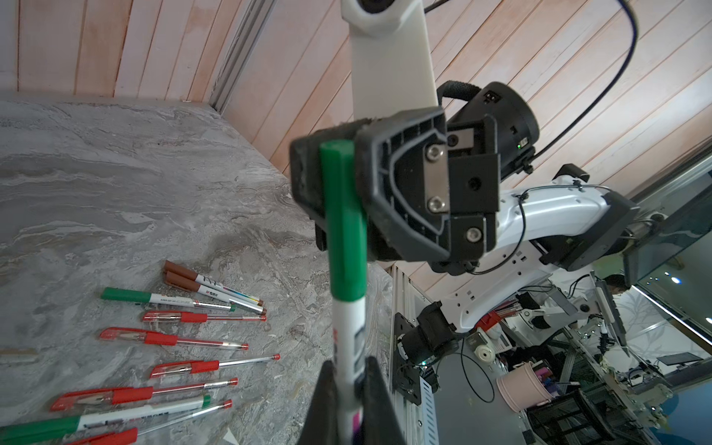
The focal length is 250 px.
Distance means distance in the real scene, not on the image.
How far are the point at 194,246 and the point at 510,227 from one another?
1.439ft

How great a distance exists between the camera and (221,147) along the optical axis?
0.603 m

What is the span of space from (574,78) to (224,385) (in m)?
0.902

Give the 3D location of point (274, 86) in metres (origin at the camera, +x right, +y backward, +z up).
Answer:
(-0.214, -0.722, 0.387)

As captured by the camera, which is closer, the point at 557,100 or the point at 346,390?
the point at 346,390

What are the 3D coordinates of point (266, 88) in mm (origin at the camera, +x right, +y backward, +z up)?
(-239, -727, 384)

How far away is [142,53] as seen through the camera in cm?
49.4

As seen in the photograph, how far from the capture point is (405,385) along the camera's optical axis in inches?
19.39

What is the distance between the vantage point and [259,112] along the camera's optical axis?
758mm

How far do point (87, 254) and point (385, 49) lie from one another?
371 mm

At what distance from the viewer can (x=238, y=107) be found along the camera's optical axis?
761 millimetres

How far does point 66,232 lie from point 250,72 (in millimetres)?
608

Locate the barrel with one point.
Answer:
[343,231]

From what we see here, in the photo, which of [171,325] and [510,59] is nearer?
[171,325]

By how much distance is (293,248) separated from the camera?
21.42 inches

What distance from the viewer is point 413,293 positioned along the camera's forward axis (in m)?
0.808

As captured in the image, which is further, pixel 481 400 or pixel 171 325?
pixel 481 400

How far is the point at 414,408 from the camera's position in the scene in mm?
480
